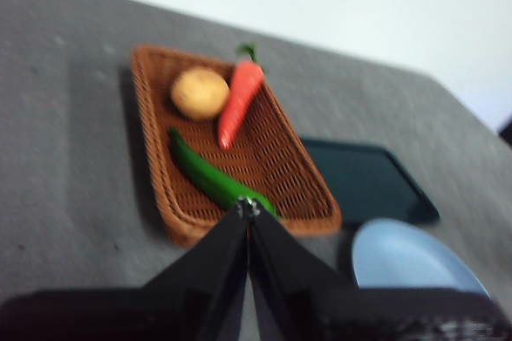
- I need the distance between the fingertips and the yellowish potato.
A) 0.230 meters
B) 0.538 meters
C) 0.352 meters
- C)
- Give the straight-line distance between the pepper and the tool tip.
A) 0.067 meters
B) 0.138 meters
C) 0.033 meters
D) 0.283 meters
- D)
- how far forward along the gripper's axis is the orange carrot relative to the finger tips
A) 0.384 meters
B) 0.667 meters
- A)
